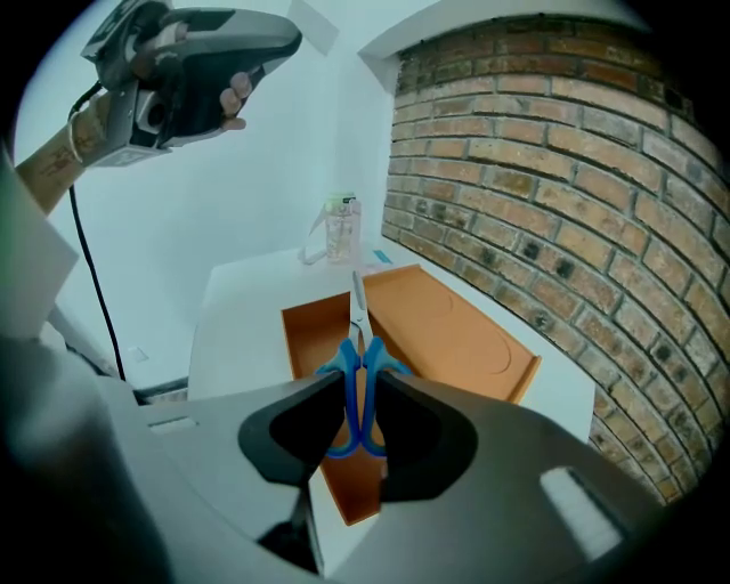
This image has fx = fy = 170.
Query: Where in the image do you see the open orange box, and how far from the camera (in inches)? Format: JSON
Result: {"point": [307, 330], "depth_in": 10.3}
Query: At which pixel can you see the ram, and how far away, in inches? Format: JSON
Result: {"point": null, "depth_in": null}
